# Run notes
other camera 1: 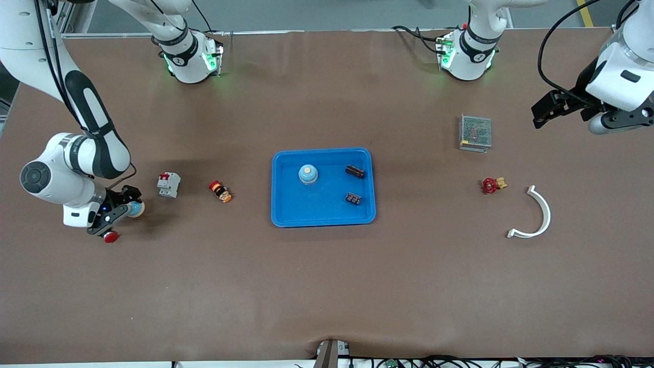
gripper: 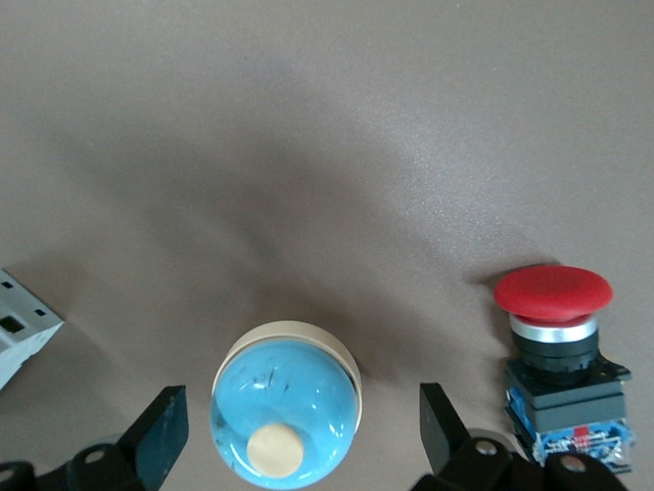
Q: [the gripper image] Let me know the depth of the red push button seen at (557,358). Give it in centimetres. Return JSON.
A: {"answer_cm": 13.9}
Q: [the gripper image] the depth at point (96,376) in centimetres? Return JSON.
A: {"answer_cm": 17.8}
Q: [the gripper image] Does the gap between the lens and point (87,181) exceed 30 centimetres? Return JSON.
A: {"answer": false}
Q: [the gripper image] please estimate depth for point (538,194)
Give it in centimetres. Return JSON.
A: {"answer_cm": 15.7}
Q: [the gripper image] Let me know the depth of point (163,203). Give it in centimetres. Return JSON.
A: {"answer_cm": 16.2}
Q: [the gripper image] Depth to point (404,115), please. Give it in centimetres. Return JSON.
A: {"answer_cm": 15.3}
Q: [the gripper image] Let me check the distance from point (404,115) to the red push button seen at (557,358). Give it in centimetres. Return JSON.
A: {"answer_cm": 10.5}
